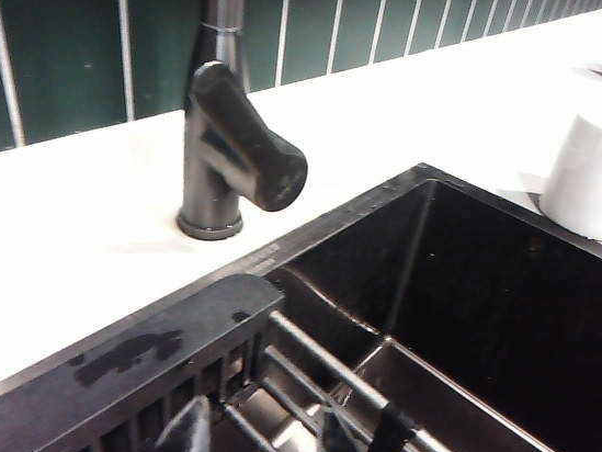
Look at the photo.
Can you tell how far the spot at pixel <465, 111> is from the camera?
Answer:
65.7 cm
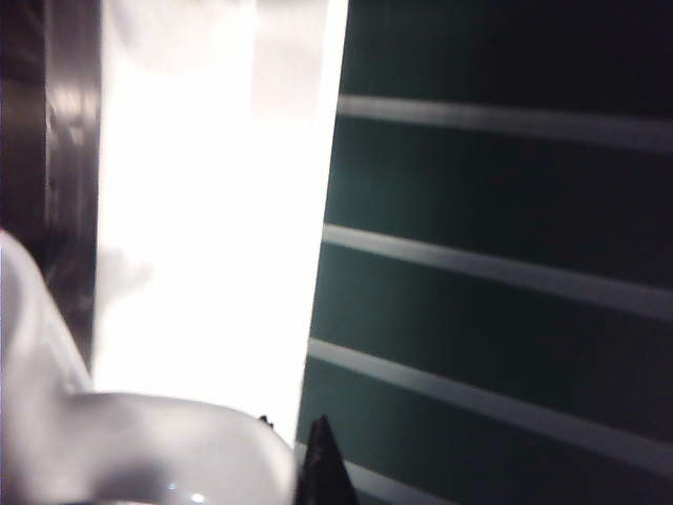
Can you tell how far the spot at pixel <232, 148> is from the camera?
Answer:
29.8 cm
